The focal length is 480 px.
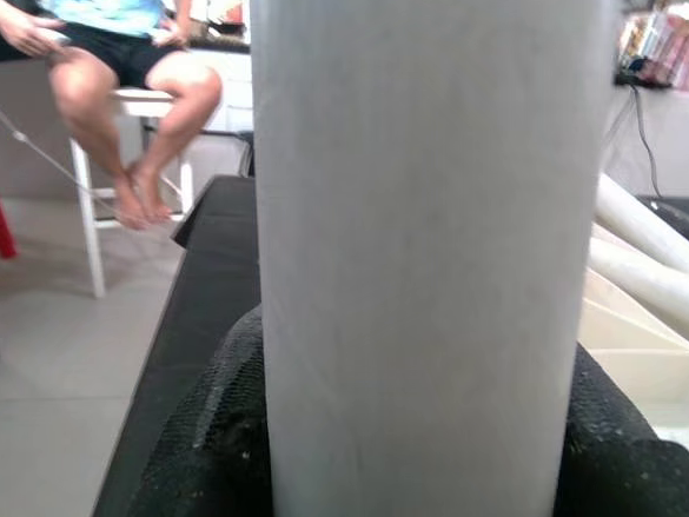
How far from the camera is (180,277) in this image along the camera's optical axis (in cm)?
41.4

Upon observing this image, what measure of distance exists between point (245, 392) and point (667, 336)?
11.46 inches

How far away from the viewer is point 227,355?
69mm

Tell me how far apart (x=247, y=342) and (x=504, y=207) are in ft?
0.131

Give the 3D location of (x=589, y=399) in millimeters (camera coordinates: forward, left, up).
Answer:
(62, -32, -18)

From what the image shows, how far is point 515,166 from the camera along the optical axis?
5.2cm

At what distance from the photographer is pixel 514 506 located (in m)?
0.055

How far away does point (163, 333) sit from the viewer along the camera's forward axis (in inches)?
13.47

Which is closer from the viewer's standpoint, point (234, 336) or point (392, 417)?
point (392, 417)

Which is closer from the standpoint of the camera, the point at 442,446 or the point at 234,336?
the point at 442,446

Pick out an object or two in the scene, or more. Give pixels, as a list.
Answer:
- white stool (123, 111)

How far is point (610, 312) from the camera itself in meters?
0.293

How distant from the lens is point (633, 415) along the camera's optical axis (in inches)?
2.45

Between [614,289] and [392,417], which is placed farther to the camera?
[614,289]

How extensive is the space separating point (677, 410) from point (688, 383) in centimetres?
1.6

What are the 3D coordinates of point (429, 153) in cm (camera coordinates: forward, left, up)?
(5.1, -0.9, 1.1)

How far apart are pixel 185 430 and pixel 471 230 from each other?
4.3 centimetres

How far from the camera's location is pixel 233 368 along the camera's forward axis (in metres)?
0.065
